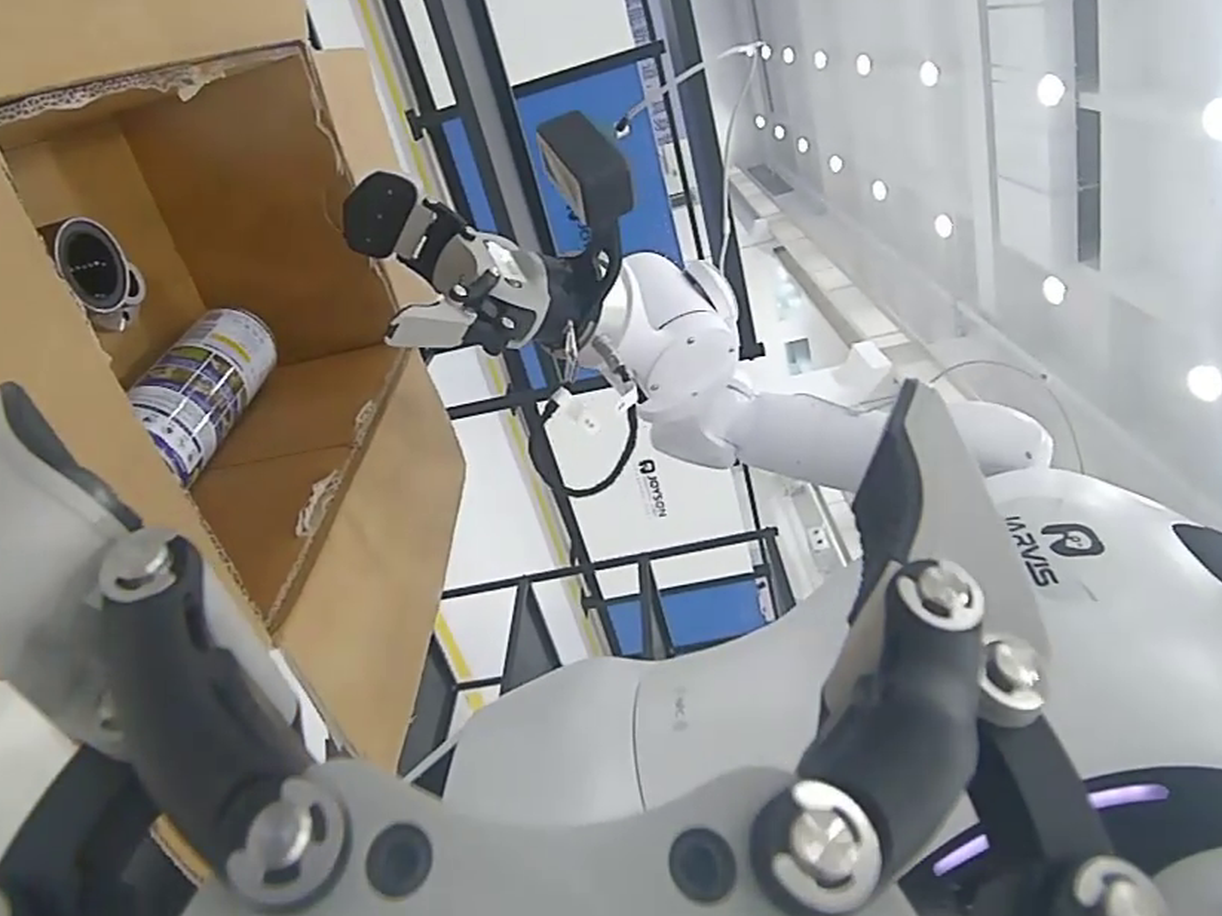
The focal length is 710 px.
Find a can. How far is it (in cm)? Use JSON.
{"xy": [202, 382], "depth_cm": 43.9}
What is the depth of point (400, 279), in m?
0.565
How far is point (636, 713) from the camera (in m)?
0.565
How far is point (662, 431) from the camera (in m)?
0.545
